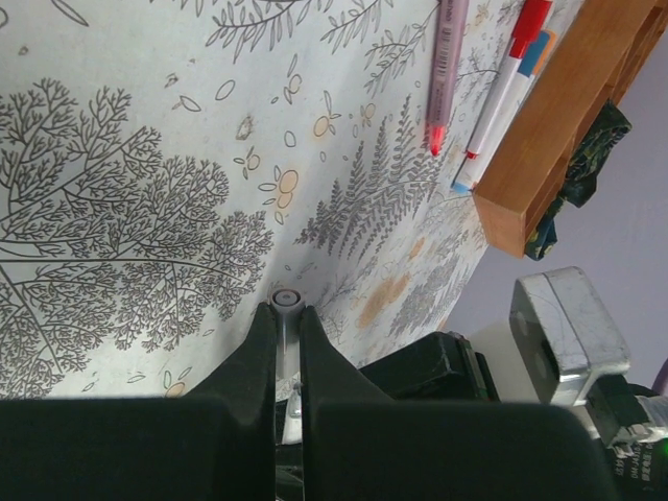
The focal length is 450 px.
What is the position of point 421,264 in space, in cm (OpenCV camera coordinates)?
(7.6, 1.3, 40.2)

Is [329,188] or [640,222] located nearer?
[329,188]

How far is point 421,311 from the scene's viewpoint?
0.513 m

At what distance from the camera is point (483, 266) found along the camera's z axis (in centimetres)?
74.3

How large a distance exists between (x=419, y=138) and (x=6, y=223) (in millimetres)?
209

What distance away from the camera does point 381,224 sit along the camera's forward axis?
0.894 ft

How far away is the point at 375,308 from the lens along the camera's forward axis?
0.352 m

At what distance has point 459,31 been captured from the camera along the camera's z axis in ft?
0.678

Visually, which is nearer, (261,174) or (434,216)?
(261,174)

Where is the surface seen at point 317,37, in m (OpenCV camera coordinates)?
(-0.005, -0.068, 0.143)

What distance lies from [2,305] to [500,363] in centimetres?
18.7

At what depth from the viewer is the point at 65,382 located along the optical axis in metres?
0.126

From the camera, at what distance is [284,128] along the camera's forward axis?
0.153m

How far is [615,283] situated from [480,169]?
44.1 cm

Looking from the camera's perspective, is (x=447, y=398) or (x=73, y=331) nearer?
(x=73, y=331)

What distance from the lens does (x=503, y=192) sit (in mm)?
406

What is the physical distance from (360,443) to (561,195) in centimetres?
60.2

